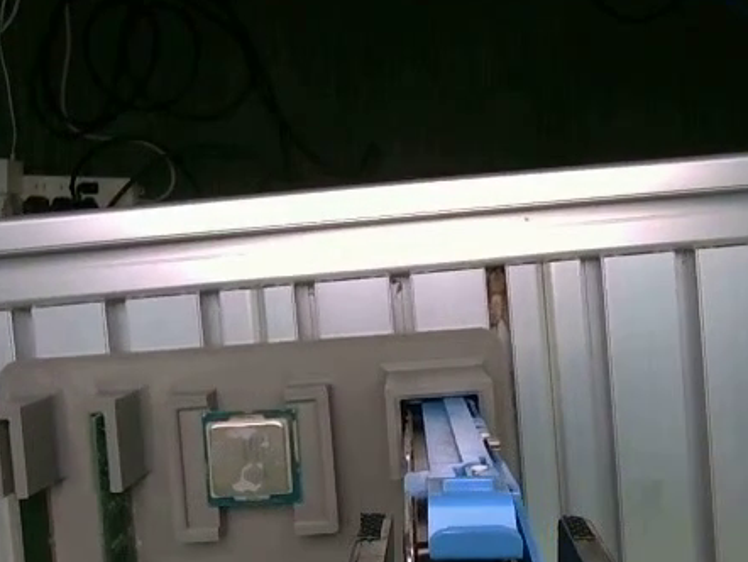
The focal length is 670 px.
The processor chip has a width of 35 mm.
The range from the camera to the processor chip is 261 mm.
